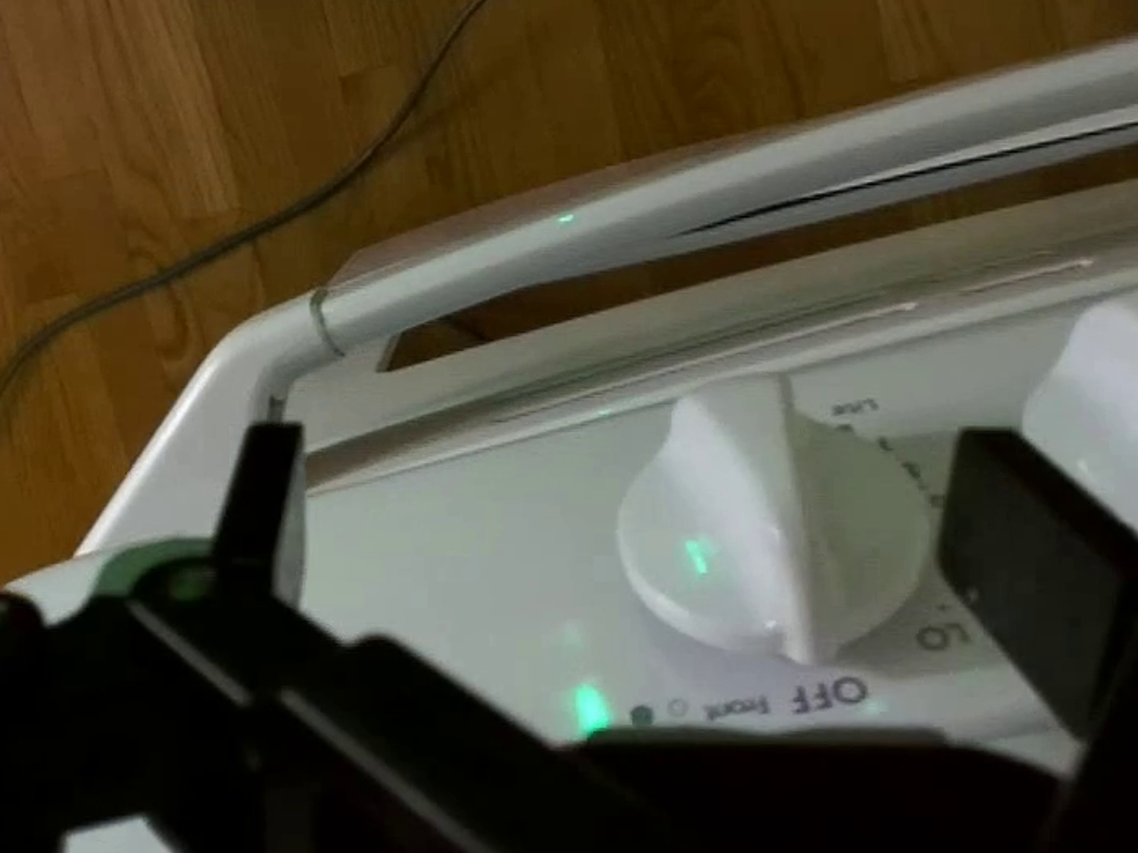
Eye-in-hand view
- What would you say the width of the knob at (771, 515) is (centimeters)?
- around 4.7 cm
